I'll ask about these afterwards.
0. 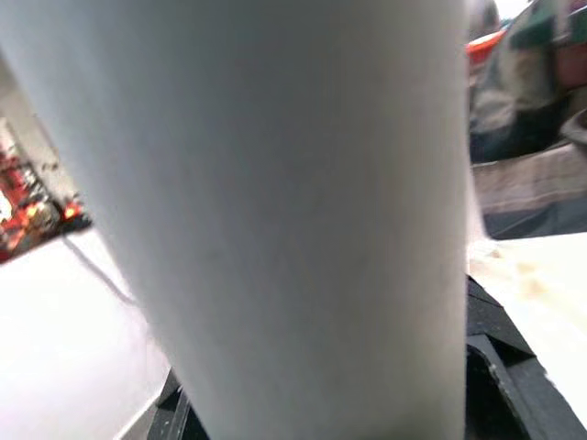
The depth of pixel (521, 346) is 6.5 cm.
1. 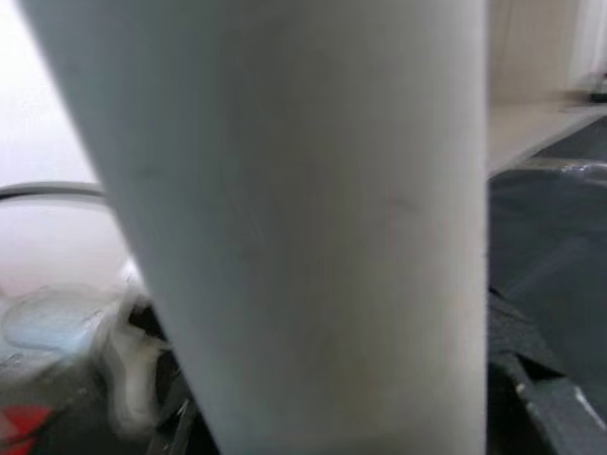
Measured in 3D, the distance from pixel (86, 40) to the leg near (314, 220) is 3.0 cm.
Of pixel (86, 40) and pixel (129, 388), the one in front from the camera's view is pixel (86, 40).
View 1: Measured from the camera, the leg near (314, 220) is 4.6 cm away.
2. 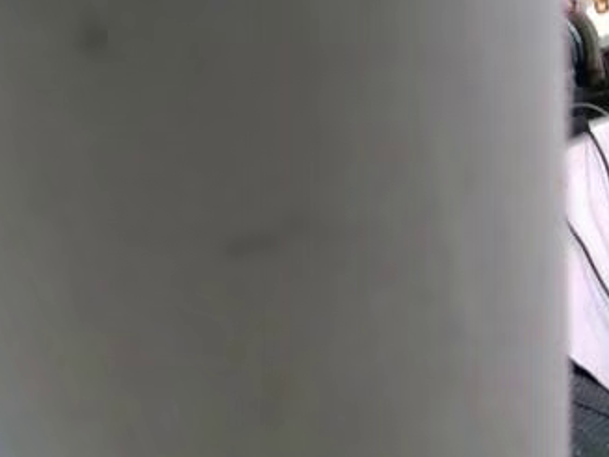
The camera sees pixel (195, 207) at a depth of 4.9 cm.
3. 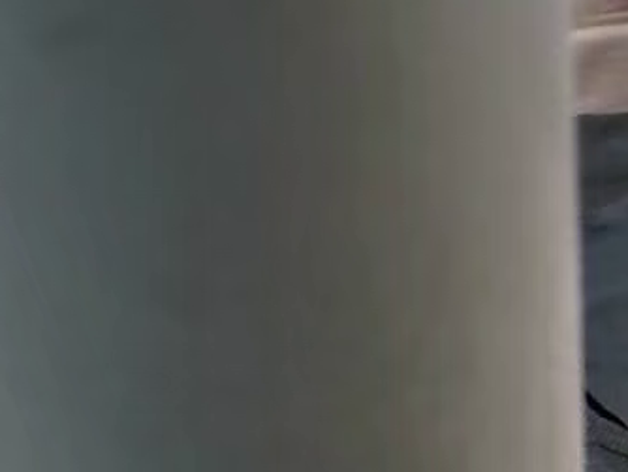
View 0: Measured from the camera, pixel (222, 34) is 3.8 cm away.
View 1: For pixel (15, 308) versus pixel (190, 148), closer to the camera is pixel (190, 148).
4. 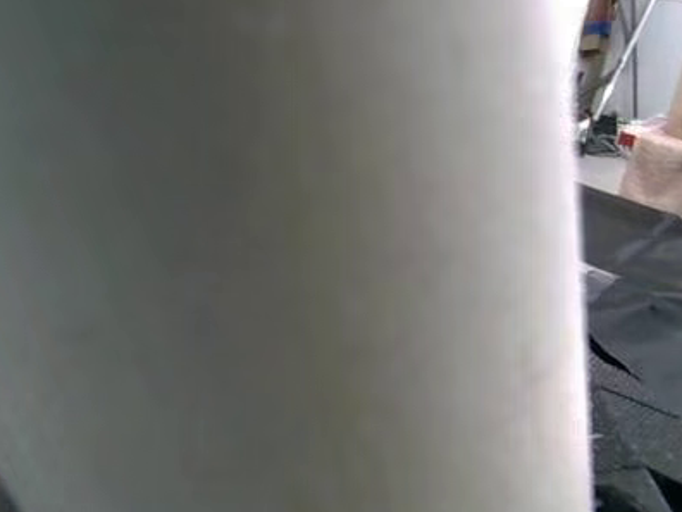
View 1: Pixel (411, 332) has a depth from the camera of 5.5 cm.
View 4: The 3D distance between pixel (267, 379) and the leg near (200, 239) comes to 1.2 cm.
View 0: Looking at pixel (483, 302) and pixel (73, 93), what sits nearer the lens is pixel (73, 93).
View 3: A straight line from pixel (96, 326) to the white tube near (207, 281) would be 0.8 cm long.
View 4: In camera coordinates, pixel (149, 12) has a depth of 3.9 cm.
